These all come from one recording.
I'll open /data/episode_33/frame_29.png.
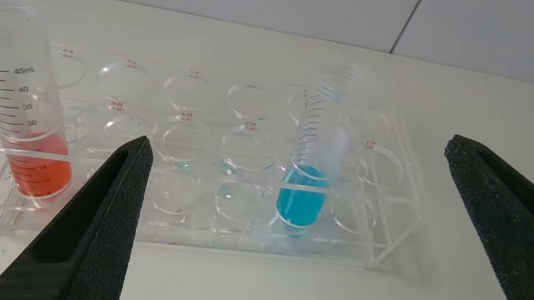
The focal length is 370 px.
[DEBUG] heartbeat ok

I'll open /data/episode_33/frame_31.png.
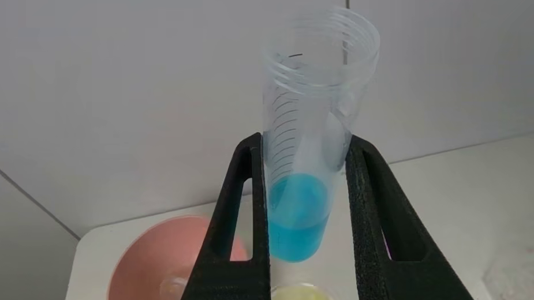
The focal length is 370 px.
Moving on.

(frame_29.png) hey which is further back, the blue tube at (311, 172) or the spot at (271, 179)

The spot at (271, 179) is more distant.

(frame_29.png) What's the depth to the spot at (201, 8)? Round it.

The depth is 15 inches.

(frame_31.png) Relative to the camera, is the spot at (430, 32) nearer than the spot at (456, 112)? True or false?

true

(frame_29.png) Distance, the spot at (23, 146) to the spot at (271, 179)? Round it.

It's about 6 inches.

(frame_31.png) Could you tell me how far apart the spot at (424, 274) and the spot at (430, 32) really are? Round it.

About 14 inches.

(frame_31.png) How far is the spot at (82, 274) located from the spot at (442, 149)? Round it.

approx 20 inches

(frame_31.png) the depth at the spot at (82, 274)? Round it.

19 inches from the camera.

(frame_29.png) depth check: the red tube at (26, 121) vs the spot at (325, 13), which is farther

The spot at (325, 13) is further away.

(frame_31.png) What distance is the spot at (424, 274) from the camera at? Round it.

About 3 inches.

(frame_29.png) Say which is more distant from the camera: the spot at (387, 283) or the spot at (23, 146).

It's the spot at (387, 283).

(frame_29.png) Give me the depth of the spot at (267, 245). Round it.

10 inches.

